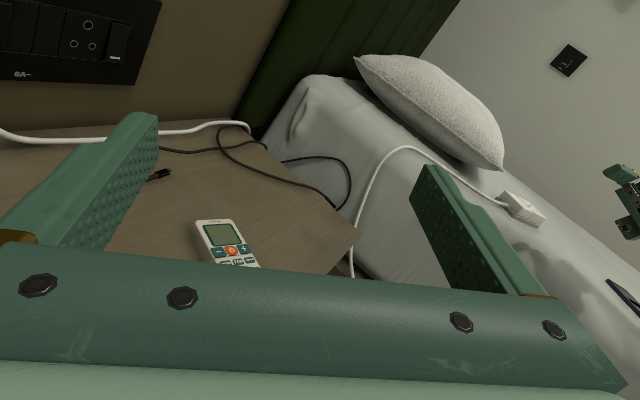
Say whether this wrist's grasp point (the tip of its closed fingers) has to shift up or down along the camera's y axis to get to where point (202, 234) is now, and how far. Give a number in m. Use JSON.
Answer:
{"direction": "down", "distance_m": 0.055}

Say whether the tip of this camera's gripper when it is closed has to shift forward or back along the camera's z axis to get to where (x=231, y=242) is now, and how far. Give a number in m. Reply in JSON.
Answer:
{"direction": "forward", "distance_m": 0.257}

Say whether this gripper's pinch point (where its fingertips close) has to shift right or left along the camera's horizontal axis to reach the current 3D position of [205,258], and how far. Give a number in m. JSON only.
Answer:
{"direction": "left", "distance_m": 0.115}

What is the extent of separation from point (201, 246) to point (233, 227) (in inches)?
1.96

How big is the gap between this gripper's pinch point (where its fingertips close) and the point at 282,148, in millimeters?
628

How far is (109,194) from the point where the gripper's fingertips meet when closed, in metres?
0.073

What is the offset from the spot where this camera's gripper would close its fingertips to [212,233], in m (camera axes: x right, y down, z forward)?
(-0.112, 0.055, 0.251)

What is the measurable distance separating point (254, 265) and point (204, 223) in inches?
2.98

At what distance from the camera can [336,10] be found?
68.7 cm

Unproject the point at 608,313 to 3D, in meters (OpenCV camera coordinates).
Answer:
(0.515, 0.203, 0.631)

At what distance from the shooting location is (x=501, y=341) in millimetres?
65

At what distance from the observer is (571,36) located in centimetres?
138.0

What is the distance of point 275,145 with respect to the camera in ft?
2.539

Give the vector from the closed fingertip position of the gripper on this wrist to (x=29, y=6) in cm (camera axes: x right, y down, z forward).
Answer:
(-24.3, -15.2, 15.6)

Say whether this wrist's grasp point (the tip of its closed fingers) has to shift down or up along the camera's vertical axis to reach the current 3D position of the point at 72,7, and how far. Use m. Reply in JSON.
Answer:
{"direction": "up", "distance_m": 0.166}

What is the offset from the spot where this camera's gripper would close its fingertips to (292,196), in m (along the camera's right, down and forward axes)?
(-0.037, 0.011, 0.454)

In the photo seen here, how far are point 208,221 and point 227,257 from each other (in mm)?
54

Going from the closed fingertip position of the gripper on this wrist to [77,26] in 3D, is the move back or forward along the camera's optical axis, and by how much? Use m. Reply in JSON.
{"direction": "forward", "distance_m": 0.198}

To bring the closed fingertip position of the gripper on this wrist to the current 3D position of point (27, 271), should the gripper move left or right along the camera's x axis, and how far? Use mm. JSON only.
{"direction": "left", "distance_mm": 35}

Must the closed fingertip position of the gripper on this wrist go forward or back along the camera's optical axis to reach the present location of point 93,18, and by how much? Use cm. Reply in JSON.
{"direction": "forward", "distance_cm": 20.5}
